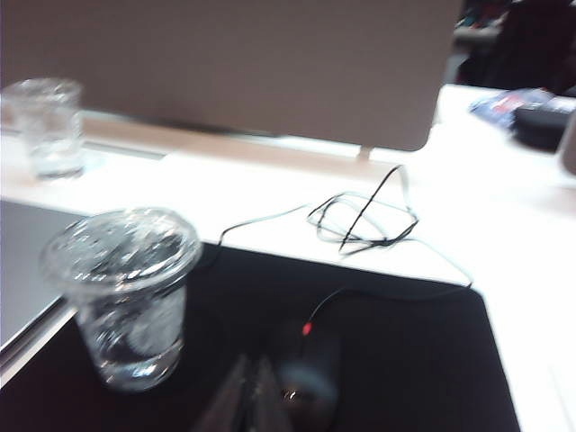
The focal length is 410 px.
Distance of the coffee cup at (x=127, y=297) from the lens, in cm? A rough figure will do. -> 24 centimeters.
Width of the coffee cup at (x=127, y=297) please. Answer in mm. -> 89 millimeters.
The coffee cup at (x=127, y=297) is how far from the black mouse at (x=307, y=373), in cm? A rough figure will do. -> 13 centimeters.
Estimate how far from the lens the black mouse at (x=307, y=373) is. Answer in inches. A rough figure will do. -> 11 inches.
